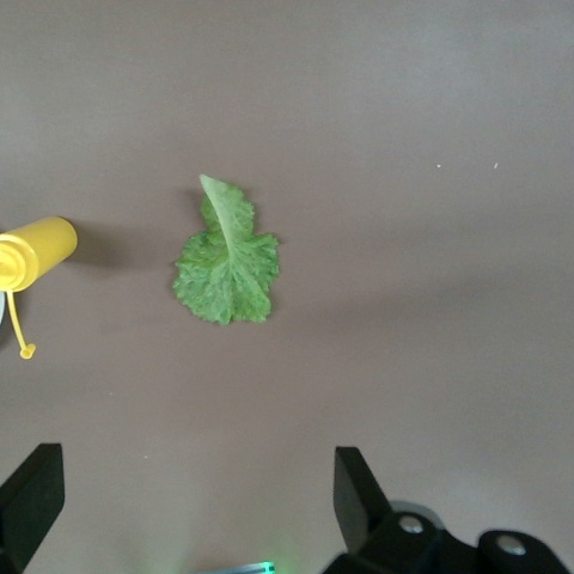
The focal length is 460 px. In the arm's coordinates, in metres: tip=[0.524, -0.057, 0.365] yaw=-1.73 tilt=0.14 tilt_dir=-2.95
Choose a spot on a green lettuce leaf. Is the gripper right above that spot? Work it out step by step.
Green lettuce leaf: pixel (226, 266)
Spot straight below the gripper: (204, 267)
Gap right in the image ≈ 0.023 m
Gap up in the image ≈ 0.002 m
Image right, in the arm's axes = (cos(yaw), sin(yaw)) = (cos(-1.73), sin(-1.73)) = (-0.159, -0.987)
Image up, in the arm's axes = (-sin(yaw), cos(yaw)) = (0.987, -0.159)
Move = gap right × image right + gap up × image up = 0.023 × (-0.159, -0.987) + 0.002 × (0.987, -0.159) = (-0.002, -0.023) m
Target = tip + move = (0.524, -0.057) + (-0.002, -0.023) = (0.522, -0.080) m
Length of the move = √((-0.002)² + (-0.023)²) = 0.023 m
Lined up (within 0.02 m)? 0.023 ≥ 0.02, so no
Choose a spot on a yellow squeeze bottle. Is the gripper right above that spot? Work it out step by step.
Yellow squeeze bottle: pixel (13, 257)
Spot straight below the gripper: (204, 267)
Gap right in the image ≈ -0.146 m
Gap up in the image ≈ 0.037 m
Image right, in the arm's axes = (cos(yaw), sin(yaw)) = (cos(-1.73), sin(-1.73)) = (-0.159, -0.987)
Image up, in the arm's axes = (-sin(yaw), cos(yaw)) = (0.987, -0.159)
Move = gap right × image right + gap up × image up = -0.146 × (-0.159, -0.987) + 0.037 × (0.987, -0.159) = (0.060, 0.138) m
Target = tip + move = (0.524, -0.057) + (0.060, 0.138) = (0.584, 0.081) m
Length of the move = √(0.060² + 0.138²) = 0.150 m
Lined up (within 0.02 m)? 0.150 ≥ 0.02, so no
